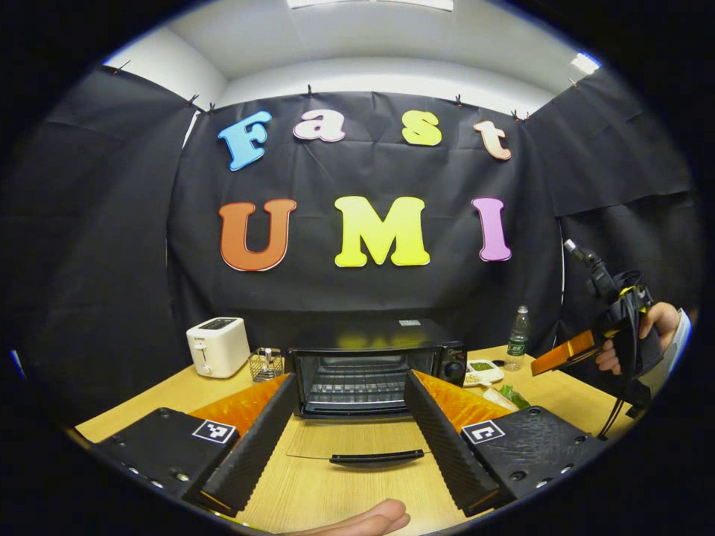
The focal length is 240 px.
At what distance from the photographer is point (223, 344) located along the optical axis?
532 mm

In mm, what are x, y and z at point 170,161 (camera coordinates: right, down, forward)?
(-823, -542, 699)

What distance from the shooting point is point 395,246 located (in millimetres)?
852

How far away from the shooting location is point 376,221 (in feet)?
2.805

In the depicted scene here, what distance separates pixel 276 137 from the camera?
2.829 feet

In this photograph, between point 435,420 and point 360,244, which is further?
point 360,244

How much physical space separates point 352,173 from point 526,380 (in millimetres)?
999

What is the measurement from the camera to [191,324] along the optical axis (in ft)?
2.555

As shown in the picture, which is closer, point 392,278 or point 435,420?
point 435,420

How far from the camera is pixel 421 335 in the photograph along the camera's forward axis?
0.452m

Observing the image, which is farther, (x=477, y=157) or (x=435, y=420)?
(x=477, y=157)

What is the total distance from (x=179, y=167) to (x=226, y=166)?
260 millimetres

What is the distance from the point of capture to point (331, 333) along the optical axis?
0.490 meters

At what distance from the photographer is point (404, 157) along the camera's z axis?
0.892m

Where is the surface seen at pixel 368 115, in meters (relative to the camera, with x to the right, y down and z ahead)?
(0.053, -0.810, 0.899)

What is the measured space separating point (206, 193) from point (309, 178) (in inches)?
17.56

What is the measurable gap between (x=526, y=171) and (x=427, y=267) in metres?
0.746
